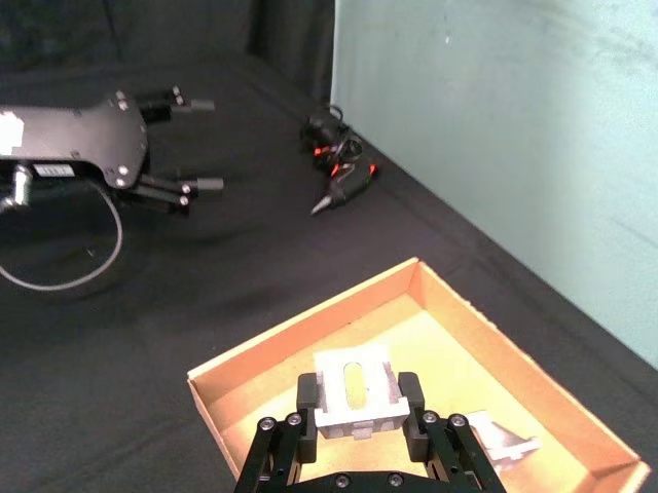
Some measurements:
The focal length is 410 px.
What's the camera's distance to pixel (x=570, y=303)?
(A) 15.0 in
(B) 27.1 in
A
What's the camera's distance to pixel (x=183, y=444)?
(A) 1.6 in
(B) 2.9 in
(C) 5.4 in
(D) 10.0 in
D
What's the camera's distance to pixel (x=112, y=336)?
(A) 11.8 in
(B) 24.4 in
A
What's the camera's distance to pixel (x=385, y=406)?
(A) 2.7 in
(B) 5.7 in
B
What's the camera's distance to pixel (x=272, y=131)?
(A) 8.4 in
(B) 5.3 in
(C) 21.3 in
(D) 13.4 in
C
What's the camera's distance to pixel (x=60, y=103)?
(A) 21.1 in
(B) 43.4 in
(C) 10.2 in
A
